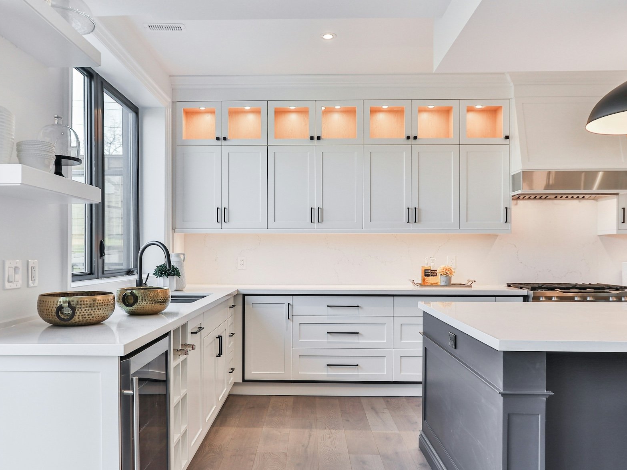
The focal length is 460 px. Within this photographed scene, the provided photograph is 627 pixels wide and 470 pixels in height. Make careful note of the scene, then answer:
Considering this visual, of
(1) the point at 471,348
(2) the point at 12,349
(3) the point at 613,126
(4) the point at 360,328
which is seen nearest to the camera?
(2) the point at 12,349

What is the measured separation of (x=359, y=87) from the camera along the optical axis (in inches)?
149

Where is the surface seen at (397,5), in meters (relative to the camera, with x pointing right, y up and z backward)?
(0.40, 1.10, -2.21)

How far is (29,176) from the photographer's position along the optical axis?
1448 millimetres

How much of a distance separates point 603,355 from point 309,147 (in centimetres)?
266

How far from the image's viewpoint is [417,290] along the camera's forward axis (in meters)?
3.55

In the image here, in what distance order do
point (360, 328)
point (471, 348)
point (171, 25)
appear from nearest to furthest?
1. point (471, 348)
2. point (171, 25)
3. point (360, 328)

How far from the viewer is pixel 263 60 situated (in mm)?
3475

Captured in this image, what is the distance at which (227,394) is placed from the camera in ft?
10.8

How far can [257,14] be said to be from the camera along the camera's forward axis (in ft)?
7.56

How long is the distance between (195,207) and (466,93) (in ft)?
7.89

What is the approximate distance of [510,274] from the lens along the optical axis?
13.4ft

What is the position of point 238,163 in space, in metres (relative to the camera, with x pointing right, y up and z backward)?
(-0.62, 0.58, -3.79)

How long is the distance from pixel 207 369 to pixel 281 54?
7.34 ft

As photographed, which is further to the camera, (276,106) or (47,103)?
(276,106)

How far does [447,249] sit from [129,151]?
277cm

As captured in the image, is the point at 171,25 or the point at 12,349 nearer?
the point at 12,349

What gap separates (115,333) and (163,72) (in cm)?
263

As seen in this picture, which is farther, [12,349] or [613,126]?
[613,126]

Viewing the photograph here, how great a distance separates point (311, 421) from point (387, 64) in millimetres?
2651

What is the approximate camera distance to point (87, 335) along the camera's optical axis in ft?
5.07

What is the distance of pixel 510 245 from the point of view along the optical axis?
13.4 feet

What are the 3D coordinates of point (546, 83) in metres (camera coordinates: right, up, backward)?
(1.86, 1.21, -3.68)
